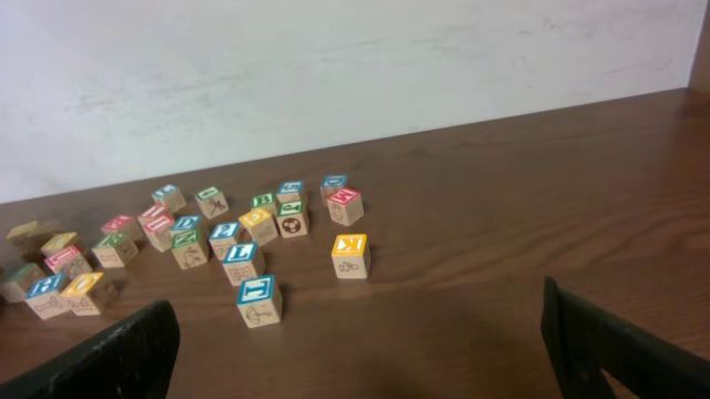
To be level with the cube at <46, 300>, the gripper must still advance 20.8 cm.
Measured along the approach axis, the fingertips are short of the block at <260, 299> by 16.3 cm.
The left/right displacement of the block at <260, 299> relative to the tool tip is 7.7 cm left.
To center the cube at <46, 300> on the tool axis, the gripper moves 30.8 cm left and 17.1 cm down.
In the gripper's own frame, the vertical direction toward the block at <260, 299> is down.
